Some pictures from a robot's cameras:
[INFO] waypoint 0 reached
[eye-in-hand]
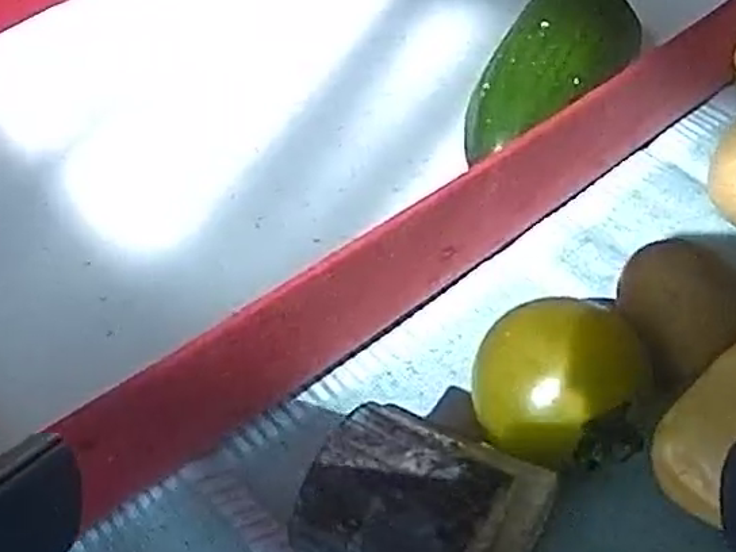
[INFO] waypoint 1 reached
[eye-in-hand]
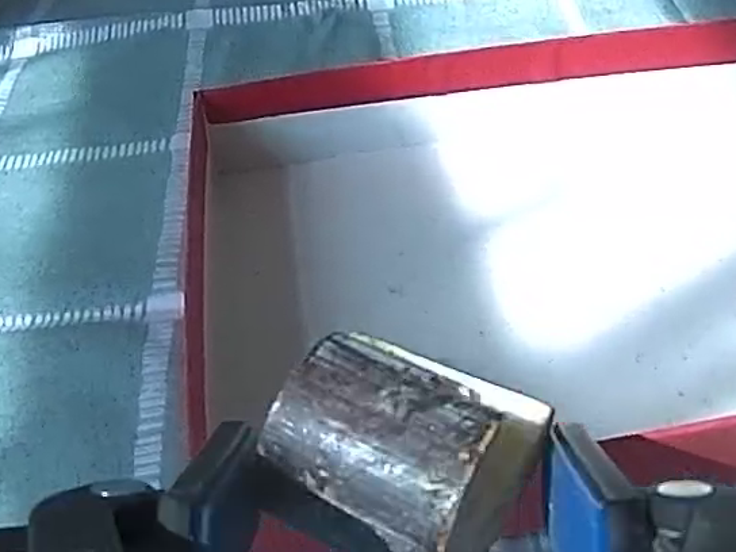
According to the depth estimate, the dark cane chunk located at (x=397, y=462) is 13.1 cm from the camera.
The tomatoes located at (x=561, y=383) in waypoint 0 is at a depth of 18.1 cm.
